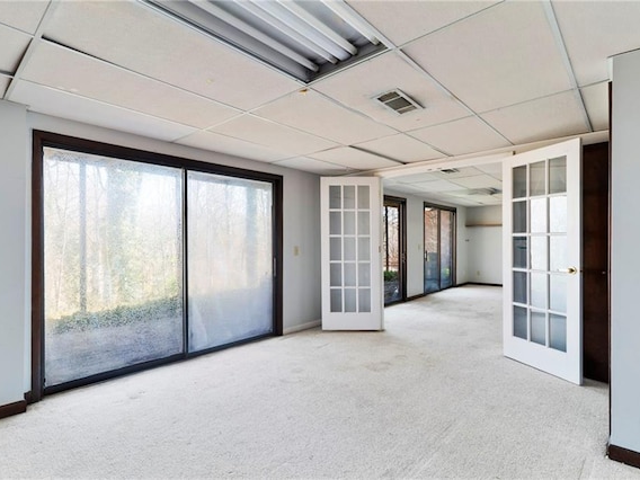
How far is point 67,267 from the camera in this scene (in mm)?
2997

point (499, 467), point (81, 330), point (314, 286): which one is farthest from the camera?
point (314, 286)

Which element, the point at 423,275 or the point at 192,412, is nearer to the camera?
the point at 192,412

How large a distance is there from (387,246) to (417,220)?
3.95 ft

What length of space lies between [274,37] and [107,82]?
45.1 inches

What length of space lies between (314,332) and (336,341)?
20.2 inches

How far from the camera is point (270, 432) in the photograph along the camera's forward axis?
2.35 meters

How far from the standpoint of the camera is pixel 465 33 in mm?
1715

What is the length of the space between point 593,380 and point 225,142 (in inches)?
161

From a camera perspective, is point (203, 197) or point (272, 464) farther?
point (203, 197)

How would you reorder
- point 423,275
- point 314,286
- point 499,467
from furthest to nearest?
point 423,275, point 314,286, point 499,467

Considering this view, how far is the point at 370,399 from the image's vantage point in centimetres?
283

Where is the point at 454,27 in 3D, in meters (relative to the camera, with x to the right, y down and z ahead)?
(0.62, -0.98, 1.67)

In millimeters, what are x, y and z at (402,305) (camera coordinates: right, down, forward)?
(1586, 1264, 6897)

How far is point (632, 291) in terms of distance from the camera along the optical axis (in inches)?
80.0

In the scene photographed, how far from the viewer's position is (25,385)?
272 centimetres

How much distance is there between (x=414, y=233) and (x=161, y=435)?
6.48m

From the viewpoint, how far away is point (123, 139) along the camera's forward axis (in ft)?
10.7

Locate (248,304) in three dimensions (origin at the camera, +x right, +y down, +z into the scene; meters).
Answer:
(-0.89, 0.80, 4.43)

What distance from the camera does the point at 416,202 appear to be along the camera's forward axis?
7.94 m

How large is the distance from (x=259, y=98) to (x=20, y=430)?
8.98ft

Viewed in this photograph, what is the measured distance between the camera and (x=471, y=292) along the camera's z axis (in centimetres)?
856
